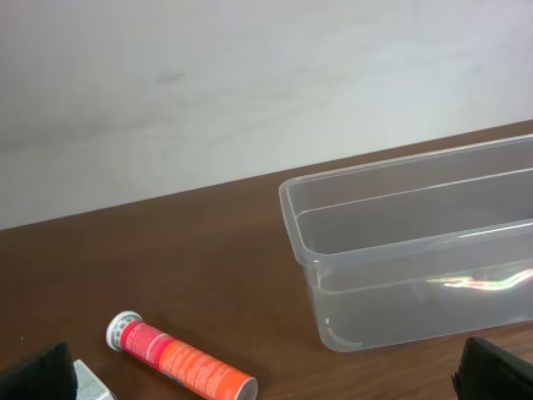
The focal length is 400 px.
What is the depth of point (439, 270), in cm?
26.3
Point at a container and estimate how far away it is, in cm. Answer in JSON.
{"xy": [466, 239], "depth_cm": 24.7}
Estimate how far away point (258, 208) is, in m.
0.533
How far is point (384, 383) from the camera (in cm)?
27.4
